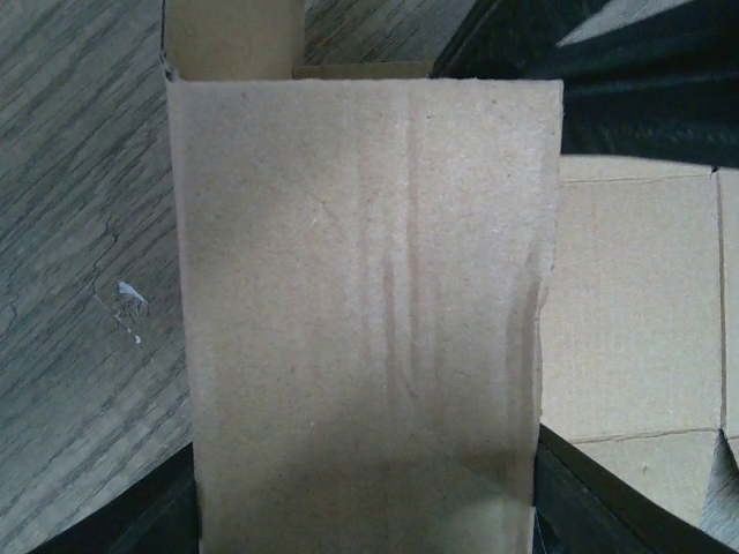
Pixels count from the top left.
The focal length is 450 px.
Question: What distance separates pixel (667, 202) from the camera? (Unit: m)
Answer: 0.171

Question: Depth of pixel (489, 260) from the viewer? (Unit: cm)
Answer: 7.0

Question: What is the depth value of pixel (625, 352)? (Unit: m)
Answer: 0.173

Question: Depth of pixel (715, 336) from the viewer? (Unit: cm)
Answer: 17.6

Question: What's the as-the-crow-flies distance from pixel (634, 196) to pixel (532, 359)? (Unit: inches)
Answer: 5.1

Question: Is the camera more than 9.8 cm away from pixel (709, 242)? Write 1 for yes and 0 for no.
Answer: 1

